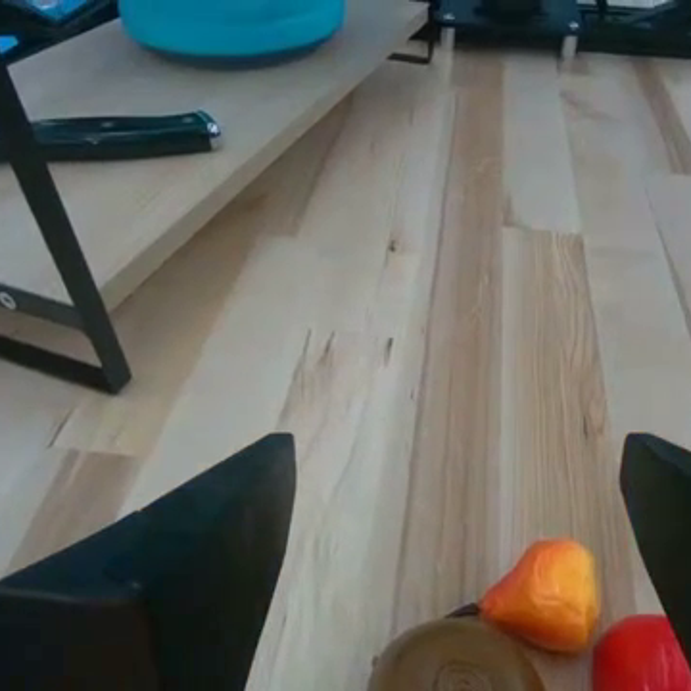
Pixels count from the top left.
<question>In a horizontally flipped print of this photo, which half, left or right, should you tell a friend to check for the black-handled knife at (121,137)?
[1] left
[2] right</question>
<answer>2</answer>
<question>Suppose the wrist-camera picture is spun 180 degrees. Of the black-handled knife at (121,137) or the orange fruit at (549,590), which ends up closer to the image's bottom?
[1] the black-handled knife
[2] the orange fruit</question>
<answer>1</answer>
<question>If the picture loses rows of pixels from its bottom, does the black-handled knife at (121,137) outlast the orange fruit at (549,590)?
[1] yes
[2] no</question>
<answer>1</answer>
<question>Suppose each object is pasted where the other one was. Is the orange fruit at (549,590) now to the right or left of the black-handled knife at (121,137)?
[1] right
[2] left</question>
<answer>2</answer>
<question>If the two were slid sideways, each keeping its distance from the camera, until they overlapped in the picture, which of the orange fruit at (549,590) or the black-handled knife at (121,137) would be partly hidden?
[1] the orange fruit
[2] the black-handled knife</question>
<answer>2</answer>
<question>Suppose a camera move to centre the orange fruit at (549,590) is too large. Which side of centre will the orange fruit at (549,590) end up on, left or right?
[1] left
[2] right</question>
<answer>1</answer>
